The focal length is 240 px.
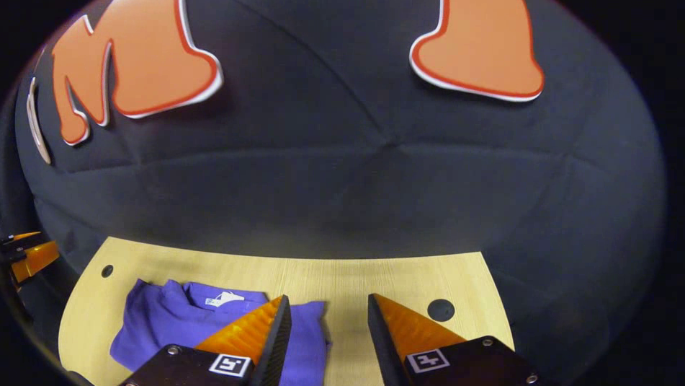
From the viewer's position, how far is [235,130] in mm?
212

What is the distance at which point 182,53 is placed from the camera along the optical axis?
5.24 inches

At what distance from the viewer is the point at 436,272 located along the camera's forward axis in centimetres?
42.4

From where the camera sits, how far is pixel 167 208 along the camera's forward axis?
1.040ft

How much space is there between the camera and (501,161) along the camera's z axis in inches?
9.55

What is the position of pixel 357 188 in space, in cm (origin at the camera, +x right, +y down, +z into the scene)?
(1.9, -0.6, 28.5)

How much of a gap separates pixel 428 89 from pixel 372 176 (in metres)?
0.129

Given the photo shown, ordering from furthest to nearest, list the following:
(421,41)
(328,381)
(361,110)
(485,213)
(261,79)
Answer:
(485,213) → (328,381) → (361,110) → (261,79) → (421,41)

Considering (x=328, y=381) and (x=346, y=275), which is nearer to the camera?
(x=328, y=381)

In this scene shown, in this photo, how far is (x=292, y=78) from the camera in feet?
0.571

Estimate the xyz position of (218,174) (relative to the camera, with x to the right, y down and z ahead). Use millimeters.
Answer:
(-154, -29, 260)

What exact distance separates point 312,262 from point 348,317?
0.153m

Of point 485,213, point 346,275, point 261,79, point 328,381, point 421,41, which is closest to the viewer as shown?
point 421,41

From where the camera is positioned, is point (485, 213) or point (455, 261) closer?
point (485, 213)

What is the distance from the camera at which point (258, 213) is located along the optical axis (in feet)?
1.075

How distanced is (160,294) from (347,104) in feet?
1.735

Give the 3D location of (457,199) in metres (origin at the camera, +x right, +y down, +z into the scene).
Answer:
(0.162, 0.008, 0.300)

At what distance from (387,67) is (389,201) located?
0.633 feet

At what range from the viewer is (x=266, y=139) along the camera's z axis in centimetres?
22.4

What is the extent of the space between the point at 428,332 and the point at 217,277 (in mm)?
462

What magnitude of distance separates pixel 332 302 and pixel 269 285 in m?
0.129

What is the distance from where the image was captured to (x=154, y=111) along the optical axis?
0.175m
